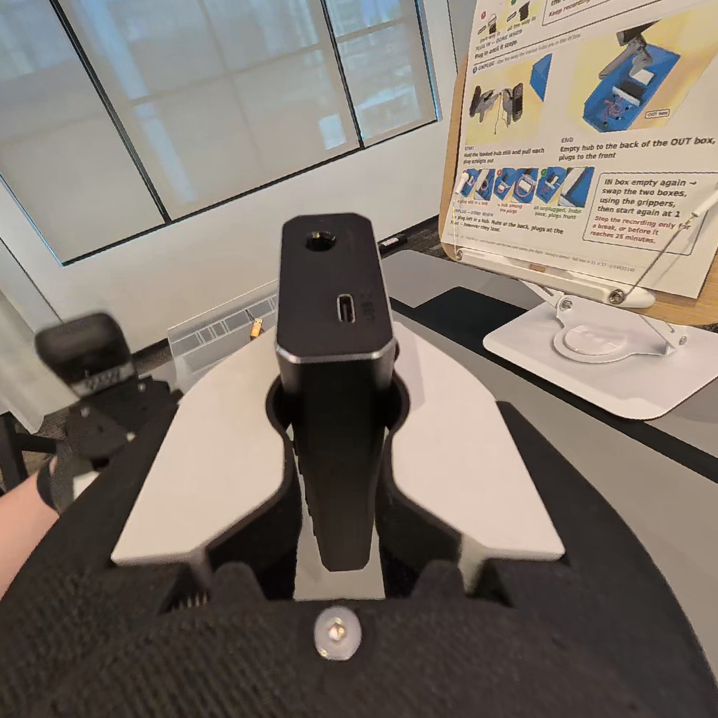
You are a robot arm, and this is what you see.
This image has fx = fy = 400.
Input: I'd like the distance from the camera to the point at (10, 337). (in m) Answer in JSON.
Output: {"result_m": 2.29}
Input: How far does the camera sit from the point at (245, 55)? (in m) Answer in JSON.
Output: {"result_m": 2.56}
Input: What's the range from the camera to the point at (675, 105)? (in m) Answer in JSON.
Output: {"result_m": 0.28}
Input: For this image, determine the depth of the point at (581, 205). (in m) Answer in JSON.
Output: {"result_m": 0.35}
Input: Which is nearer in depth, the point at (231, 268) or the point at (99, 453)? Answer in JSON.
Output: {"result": "point at (99, 453)"}
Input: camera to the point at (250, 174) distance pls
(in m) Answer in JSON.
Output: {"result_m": 2.82}
